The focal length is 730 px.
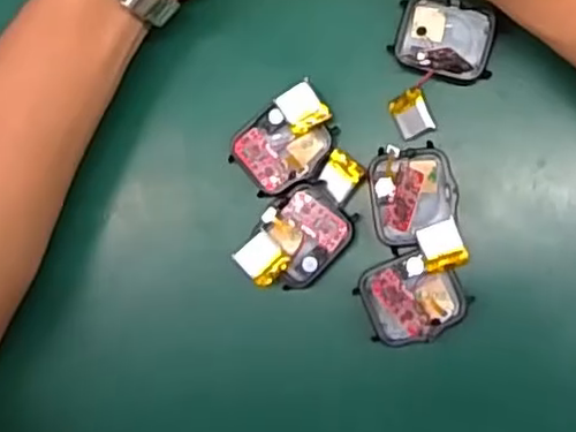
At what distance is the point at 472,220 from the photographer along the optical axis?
0.34m

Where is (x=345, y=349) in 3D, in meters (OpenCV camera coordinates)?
(0.027, 0.063, 0.351)

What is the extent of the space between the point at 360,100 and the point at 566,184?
10.4cm

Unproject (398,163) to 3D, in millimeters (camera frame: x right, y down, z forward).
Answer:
(50, -24, 326)

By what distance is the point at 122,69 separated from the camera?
0.34 meters

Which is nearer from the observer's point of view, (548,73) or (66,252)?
(548,73)

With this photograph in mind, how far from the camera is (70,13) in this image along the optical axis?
1.045ft

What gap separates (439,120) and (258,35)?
3.88 inches

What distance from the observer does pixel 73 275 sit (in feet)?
1.21

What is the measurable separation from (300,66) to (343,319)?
0.12 meters

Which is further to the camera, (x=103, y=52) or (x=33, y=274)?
(x=33, y=274)

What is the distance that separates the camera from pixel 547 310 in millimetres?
328

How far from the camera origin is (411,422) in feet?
1.11

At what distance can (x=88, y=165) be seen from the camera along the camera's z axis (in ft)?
1.19

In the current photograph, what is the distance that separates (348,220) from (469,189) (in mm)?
58

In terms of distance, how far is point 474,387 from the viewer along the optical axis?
1.102 feet

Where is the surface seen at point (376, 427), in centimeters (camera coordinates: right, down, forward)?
(4.1, 9.7, 34.3)

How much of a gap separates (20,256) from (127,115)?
83 millimetres

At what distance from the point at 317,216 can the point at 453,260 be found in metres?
0.07

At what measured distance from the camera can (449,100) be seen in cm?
34.1
